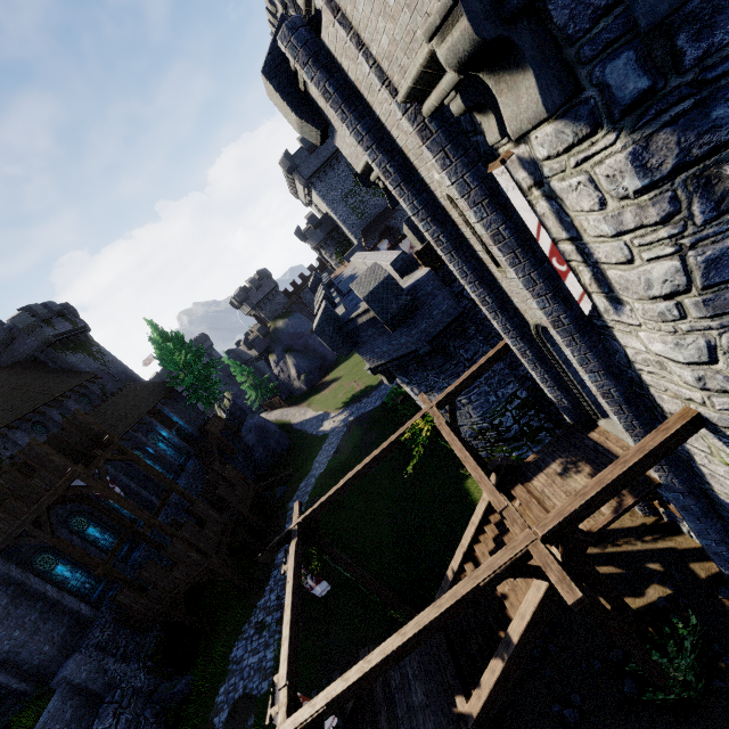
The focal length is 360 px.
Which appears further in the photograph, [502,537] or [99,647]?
[99,647]

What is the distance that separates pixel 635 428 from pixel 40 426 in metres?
38.1

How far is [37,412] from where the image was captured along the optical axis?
94.6 feet

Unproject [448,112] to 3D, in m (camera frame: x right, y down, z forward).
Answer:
(1.22, -3.67, 5.30)

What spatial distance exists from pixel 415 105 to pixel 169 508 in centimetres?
3174

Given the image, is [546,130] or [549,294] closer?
[546,130]

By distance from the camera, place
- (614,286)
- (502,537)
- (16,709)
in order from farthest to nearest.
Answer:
(16,709) > (502,537) > (614,286)

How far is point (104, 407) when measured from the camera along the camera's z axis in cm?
3297

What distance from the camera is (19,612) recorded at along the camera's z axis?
17.5 m

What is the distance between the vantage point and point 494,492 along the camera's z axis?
24.8 feet

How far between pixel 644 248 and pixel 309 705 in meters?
9.46

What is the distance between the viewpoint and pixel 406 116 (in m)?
5.36

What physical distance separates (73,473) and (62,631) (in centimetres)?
858

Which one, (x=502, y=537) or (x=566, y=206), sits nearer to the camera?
(x=566, y=206)

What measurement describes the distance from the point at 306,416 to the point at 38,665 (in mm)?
31239

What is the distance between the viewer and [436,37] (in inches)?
137

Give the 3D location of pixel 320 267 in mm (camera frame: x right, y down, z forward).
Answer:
(-7403, -16440, 61531)

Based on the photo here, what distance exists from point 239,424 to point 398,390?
1998 cm

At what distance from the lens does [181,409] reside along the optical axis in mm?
39750

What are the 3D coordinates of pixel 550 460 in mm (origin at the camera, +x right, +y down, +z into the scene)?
(5373, 2777, 10516)

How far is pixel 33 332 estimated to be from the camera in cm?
3472

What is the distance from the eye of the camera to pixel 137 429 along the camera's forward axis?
3120cm

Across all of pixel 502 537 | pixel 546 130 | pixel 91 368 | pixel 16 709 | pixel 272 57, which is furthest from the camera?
pixel 91 368
